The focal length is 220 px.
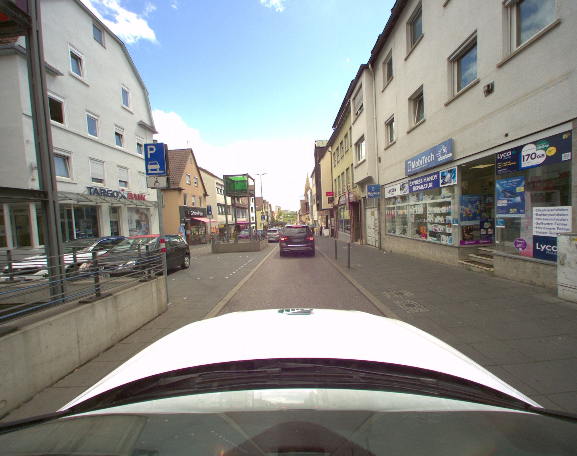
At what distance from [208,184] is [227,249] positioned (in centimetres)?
2360

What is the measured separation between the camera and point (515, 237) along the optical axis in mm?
4581

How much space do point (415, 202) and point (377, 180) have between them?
3.58 m

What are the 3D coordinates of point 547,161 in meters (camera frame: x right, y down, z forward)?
(4.67, -1.18, 3.95)

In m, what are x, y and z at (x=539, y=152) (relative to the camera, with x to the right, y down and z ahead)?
(4.67, -1.39, 4.09)

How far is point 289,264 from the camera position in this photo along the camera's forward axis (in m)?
9.00

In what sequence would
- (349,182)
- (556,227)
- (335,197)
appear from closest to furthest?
1. (556,227)
2. (349,182)
3. (335,197)

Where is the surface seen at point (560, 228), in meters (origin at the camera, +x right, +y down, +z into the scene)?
(4.76, 0.03, 3.84)

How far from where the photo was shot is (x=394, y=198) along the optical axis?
430 inches

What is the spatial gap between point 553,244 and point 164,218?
27.0 meters

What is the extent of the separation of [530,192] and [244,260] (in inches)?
381

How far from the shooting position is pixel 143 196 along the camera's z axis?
16.9 m

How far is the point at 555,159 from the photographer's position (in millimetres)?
3852

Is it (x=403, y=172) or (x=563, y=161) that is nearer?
(x=563, y=161)

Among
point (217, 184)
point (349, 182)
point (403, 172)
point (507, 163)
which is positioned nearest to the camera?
point (507, 163)

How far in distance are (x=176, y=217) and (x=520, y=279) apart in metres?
25.7

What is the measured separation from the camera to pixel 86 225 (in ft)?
43.4

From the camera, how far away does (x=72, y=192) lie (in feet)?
39.9

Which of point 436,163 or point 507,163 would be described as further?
point 436,163

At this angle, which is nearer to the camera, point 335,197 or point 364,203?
point 364,203

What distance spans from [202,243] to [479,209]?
92.4 feet

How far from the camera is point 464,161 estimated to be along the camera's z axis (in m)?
5.82

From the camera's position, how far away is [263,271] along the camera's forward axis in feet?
25.1
